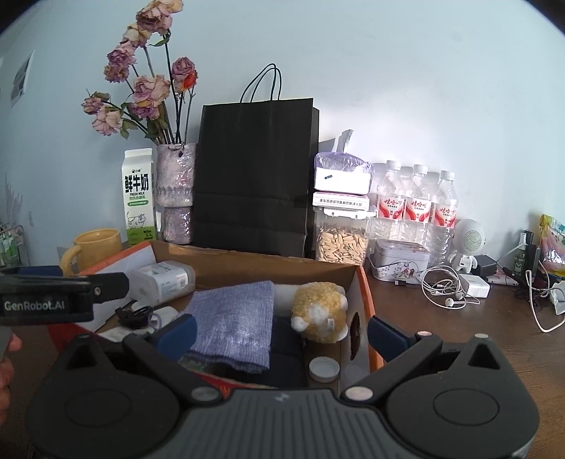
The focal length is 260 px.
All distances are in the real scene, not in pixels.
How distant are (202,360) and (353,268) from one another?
22.9 cm

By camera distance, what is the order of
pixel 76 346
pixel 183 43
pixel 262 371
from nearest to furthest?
pixel 76 346 < pixel 262 371 < pixel 183 43

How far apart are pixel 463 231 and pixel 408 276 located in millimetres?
184

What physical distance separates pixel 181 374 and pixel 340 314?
0.20 m

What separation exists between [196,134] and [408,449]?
0.73 metres

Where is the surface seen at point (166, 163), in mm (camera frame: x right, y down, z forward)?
(-262, -205, 525)

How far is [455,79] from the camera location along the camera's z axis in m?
0.41

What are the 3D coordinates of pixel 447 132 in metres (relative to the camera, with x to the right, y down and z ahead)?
(0.373, -0.277, 0.462)

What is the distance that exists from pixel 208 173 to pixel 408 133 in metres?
0.45

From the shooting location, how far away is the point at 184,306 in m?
0.34

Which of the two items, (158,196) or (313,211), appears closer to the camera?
(313,211)

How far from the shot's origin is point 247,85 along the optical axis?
0.54 metres

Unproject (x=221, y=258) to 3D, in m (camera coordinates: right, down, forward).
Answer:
(-0.089, 0.005, 0.371)

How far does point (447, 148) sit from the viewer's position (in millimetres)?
474

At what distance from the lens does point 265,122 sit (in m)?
0.47

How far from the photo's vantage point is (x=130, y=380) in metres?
0.06

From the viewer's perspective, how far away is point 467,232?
1.528 feet

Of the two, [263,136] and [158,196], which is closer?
[263,136]

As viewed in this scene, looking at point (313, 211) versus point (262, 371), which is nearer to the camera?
point (262, 371)

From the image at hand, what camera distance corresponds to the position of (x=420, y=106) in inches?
18.13

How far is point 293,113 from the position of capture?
443mm

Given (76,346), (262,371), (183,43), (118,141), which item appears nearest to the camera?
(76,346)

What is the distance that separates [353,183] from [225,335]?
0.35 m
